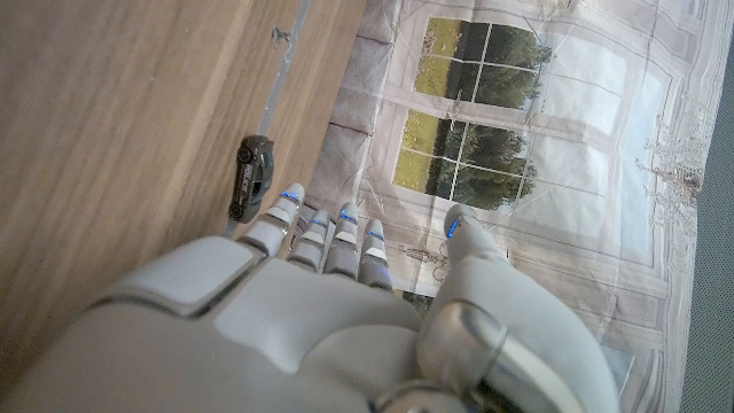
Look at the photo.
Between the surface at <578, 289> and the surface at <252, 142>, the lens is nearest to the surface at <252, 142>.
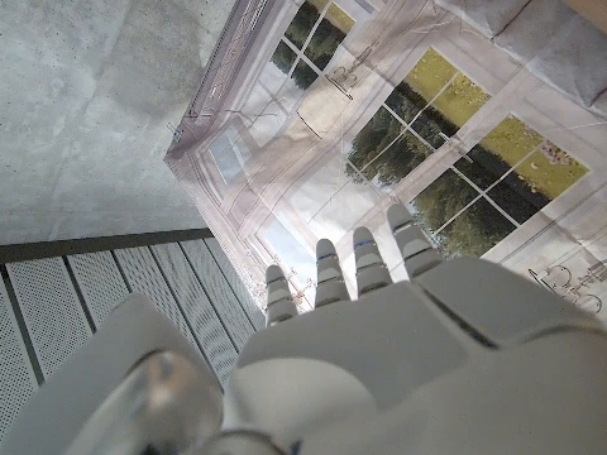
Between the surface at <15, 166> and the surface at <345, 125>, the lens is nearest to the surface at <345, 125>.
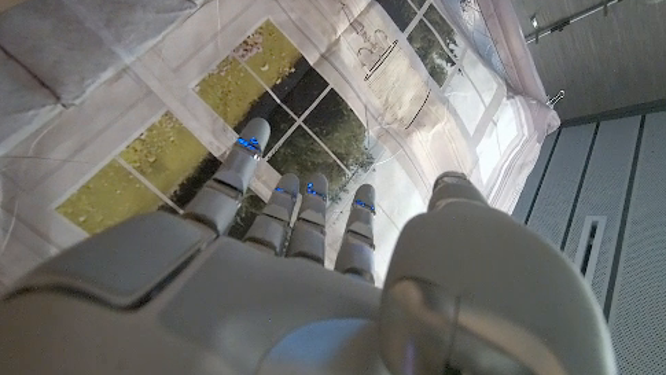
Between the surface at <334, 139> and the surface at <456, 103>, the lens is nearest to the surface at <334, 139>.
